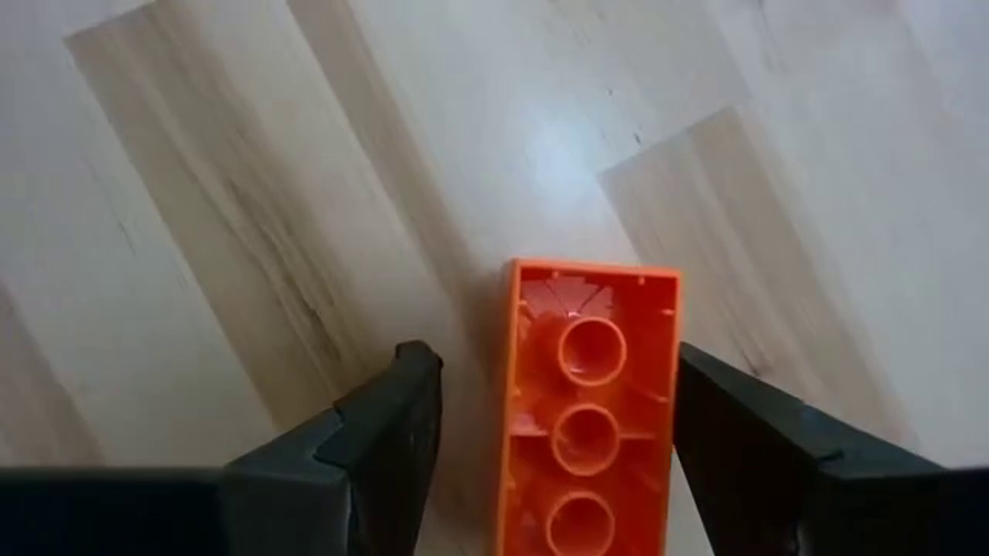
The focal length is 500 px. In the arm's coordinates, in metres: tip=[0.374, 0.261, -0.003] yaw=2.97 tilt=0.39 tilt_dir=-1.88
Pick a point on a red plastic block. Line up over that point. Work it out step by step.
Red plastic block: at (592, 311)
Where the gripper would land: (549, 365)
Offset right in the image ≈ 0.005 m
Offset up in the image ≈ 0.012 m
Image right, in the arm's axes = (cos(yaw), sin(yaw)) = (cos(2.97), sin(2.97)) = (-0.985, 0.171)
Image up, in the arm's axes = (-sin(yaw), cos(yaw)) = (-0.171, -0.985)
Move = offset right × image right + offset up × image up = 0.005 × (-0.985, 0.171) + 0.012 × (-0.171, -0.985) = (-0.007, -0.011) m
New position = tip + move = (0.374, 0.261) + (-0.007, -0.011) = (0.367, 0.250) m
Length of the move = √((-0.007)² + (-0.011)²) = 0.013 m
Lined up to begin with (within 0.02 m)? 0.013 < 0.02, so yes
